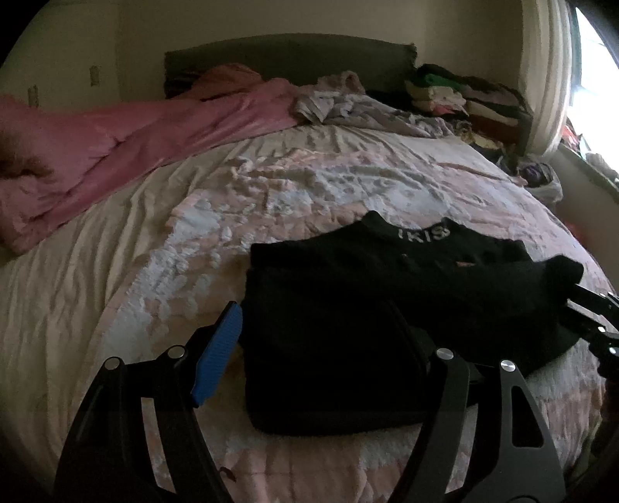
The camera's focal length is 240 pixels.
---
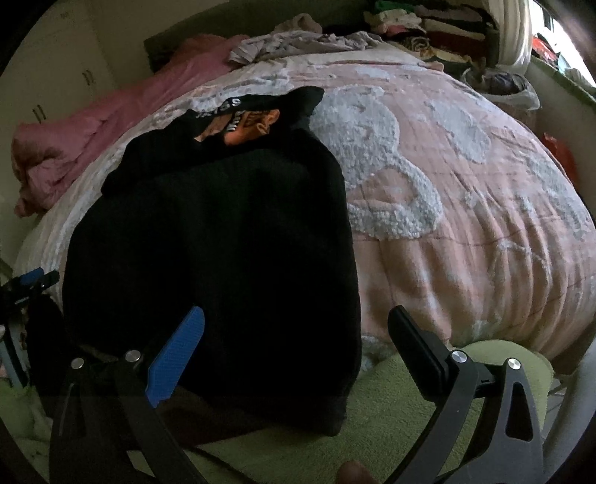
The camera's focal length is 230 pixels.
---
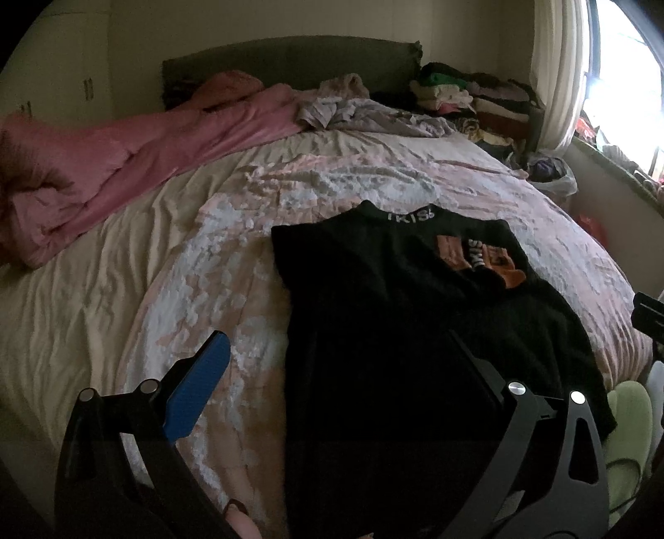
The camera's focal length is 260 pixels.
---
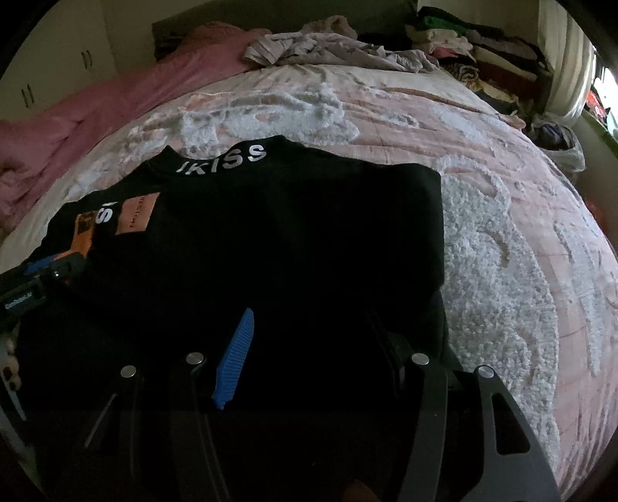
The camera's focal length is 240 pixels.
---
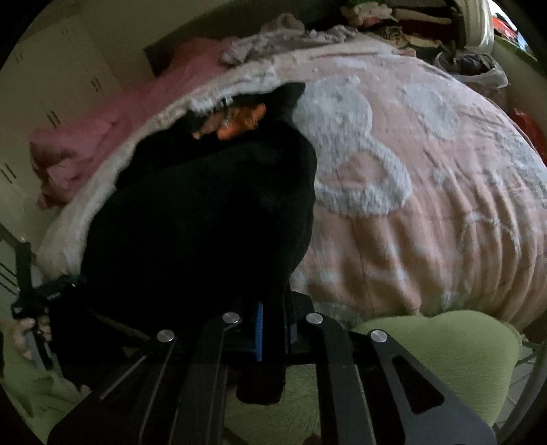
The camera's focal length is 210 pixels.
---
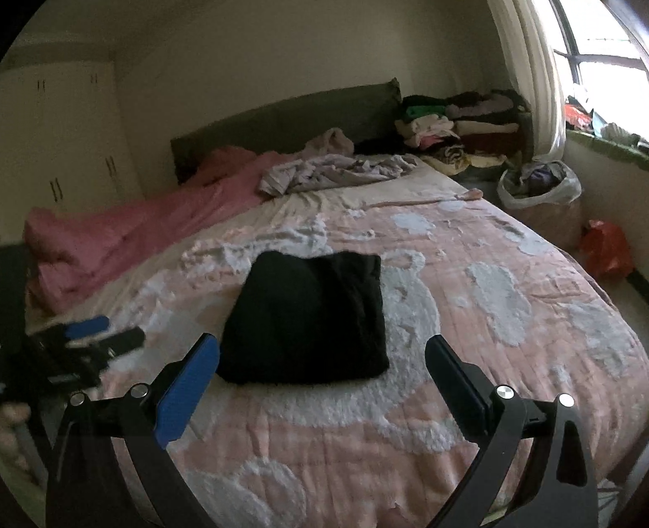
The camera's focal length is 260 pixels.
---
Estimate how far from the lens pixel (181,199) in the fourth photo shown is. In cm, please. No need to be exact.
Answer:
18 centimetres
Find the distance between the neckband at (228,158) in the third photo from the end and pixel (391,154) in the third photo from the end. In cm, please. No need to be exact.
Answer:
16 centimetres
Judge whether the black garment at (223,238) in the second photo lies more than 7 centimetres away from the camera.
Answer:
yes
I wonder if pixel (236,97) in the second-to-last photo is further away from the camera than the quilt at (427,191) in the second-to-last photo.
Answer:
yes
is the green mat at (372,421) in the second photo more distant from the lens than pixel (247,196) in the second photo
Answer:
no
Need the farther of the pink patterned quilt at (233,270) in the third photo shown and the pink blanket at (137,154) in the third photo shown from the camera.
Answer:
the pink blanket
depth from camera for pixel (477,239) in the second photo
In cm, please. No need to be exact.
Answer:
14 centimetres
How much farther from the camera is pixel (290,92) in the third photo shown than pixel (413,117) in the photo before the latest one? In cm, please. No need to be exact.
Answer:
118 centimetres
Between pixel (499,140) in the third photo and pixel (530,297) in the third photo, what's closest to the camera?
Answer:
pixel (530,297) in the third photo
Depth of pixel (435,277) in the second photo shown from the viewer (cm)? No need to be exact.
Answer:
14 centimetres
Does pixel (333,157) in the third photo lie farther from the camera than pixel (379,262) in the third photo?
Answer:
yes
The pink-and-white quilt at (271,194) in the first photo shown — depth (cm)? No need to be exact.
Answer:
39 centimetres
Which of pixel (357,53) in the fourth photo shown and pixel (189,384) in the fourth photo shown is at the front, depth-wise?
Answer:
pixel (189,384) in the fourth photo shown
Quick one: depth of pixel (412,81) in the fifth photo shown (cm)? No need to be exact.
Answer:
27 centimetres
